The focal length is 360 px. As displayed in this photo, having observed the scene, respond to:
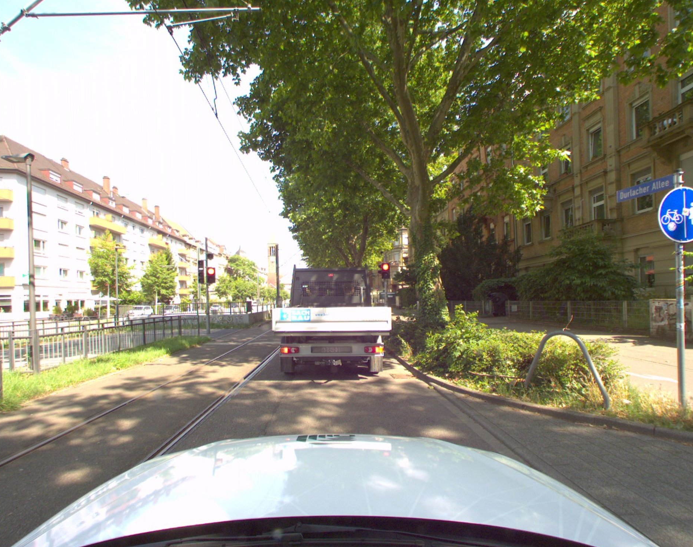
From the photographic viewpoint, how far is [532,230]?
90.5ft

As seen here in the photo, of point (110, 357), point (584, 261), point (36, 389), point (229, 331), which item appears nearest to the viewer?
point (36, 389)

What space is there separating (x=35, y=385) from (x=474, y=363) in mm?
7568

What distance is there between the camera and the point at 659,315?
1016 cm

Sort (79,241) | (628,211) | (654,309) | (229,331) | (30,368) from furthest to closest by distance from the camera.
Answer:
(79,241), (628,211), (229,331), (654,309), (30,368)

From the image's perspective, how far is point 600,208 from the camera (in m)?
21.7

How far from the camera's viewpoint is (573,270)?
1407 centimetres

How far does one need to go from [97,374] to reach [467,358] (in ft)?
23.8

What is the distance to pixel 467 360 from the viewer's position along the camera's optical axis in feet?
21.0

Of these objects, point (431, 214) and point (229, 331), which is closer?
point (431, 214)

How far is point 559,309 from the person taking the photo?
685 inches

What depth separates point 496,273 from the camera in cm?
2552

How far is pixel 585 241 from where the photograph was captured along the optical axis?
14894 mm

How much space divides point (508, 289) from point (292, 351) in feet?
67.1

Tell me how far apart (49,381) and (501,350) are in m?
7.96

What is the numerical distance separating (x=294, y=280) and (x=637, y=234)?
59.9 feet

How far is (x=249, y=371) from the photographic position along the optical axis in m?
7.45

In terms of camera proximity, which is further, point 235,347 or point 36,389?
point 235,347

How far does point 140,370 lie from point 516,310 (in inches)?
648

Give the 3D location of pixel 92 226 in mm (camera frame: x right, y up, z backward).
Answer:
(-34232, 6175, -46223)

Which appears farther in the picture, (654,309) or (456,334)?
(654,309)

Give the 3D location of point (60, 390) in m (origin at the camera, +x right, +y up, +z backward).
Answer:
(-5.00, -2.01, -5.77)

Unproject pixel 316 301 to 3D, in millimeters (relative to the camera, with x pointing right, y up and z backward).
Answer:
(-766, -695, -8728)
